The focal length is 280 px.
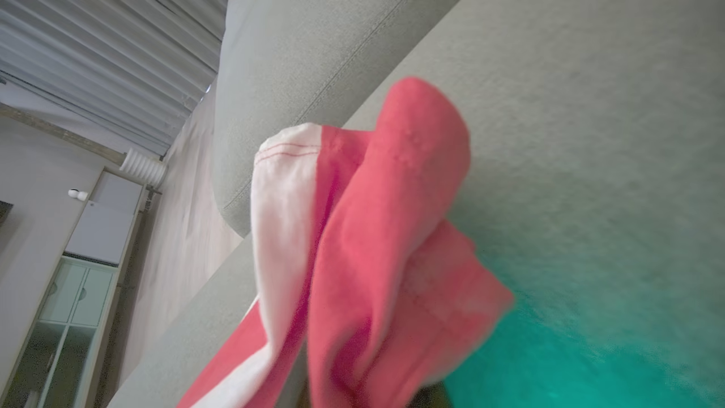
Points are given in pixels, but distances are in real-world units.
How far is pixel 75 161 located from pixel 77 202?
1.689 feet

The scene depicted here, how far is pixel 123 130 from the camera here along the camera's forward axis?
312.5 cm

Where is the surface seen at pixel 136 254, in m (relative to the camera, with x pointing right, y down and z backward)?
(-1.995, 0.246, -2.420)

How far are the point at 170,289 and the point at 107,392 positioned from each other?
0.890 m

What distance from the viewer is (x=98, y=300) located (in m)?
1.742

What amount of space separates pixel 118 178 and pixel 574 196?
10.520ft

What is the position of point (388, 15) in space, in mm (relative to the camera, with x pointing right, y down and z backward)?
(30, -241, -313)

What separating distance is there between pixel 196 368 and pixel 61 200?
3188mm

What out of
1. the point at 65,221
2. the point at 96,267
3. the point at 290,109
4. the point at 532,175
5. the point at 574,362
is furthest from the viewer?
the point at 65,221

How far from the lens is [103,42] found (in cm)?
253.4

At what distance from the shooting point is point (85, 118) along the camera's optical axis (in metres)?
2.915

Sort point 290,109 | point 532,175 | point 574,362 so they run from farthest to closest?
point 290,109
point 532,175
point 574,362

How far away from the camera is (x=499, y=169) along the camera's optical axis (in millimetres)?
106

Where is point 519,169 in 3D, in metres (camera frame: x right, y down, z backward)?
(0.057, -0.021, -0.100)

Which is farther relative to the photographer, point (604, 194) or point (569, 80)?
point (569, 80)

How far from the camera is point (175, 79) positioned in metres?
2.952

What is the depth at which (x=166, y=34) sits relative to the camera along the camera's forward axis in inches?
104.51

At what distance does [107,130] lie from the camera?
10.041ft

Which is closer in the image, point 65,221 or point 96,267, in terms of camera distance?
point 96,267

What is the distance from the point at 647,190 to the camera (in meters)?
0.074

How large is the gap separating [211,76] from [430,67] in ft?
12.010

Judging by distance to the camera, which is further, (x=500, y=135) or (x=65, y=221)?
(x=65, y=221)

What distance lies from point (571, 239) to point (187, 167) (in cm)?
273.5
